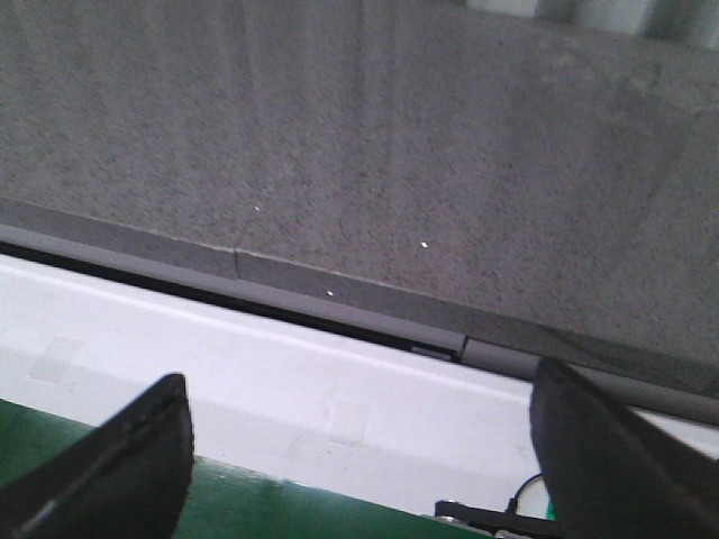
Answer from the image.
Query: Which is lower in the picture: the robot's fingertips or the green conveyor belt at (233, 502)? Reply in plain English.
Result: In the picture, the green conveyor belt at (233, 502) appears lower than the robot's fingertips.
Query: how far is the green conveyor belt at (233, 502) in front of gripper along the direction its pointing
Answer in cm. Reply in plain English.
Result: The remaining forward travel before the fingers are even with the green conveyor belt at (233, 502) is 18.8 cm.
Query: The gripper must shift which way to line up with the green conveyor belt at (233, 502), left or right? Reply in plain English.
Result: Measured against the claw, the green conveyor belt at (233, 502) lies left.
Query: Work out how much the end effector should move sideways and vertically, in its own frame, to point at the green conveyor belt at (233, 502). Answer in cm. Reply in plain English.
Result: Aligning the claw with the green conveyor belt at (233, 502) in the end effector's frame takes 8.5 cm left and 21.0 cm down.
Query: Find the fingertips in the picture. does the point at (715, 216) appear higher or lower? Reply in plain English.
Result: The point at (715, 216) is higher in the picture.
